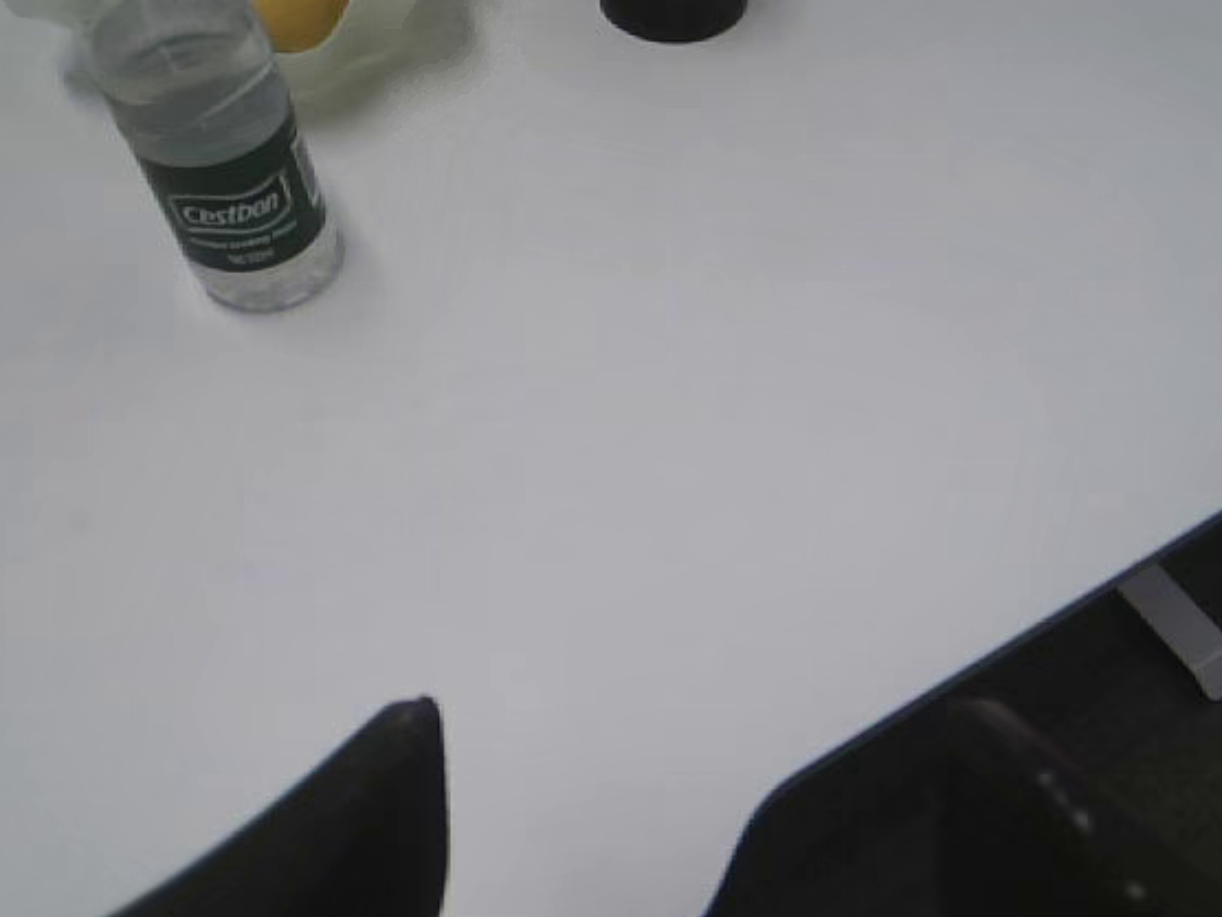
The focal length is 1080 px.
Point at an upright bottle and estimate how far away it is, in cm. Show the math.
Location: (223, 166)
Edge pixels: (141, 172), (284, 86)
Size in pixels = √((284 - 141)² + (172 - 86)²) = 167 px
Actual size ≈ 5.7 cm
Depth = focal length × actual size / size in pixels = 1080 × 5.7 / 167 = 36.9 cm
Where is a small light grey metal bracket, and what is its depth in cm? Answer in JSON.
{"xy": [1183, 627], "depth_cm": 117.5}
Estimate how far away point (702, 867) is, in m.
0.304
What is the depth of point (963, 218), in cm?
45.1
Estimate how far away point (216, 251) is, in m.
0.396
